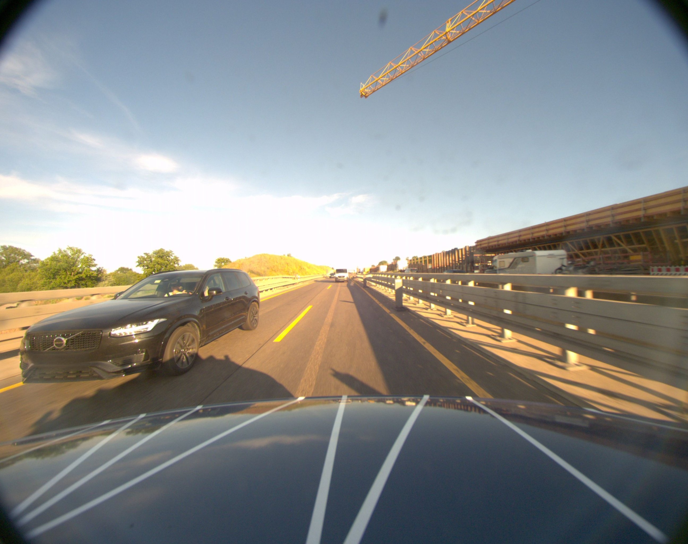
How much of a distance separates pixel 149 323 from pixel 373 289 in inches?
697

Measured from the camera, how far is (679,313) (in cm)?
221

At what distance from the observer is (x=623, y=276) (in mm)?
17456

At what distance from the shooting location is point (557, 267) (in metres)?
15.5

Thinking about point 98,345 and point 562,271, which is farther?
point 562,271

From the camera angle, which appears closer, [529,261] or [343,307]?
[343,307]

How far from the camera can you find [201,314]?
452 centimetres

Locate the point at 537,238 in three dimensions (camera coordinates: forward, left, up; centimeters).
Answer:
(2360, -1879, 349)

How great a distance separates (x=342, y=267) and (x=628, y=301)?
3452 cm

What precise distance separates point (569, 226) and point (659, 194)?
5.89m

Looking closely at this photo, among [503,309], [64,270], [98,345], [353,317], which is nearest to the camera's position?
[98,345]

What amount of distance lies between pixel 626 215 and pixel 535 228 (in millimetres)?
7807

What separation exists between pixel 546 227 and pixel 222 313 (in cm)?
2819

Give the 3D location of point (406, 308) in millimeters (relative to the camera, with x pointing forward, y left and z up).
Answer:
(10169, -2570, -1409)

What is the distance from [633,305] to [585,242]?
29.7 meters

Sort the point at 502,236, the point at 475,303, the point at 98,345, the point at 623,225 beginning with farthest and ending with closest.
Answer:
the point at 502,236 > the point at 623,225 > the point at 475,303 > the point at 98,345

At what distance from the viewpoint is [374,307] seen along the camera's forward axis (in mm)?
11341

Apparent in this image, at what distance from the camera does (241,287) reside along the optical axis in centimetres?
656

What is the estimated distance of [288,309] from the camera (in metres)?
11.5

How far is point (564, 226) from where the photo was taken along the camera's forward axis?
20741 millimetres

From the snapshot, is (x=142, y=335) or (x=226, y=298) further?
(x=226, y=298)

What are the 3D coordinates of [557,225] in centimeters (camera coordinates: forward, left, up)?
(2151, -1884, 435)

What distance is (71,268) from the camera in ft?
251
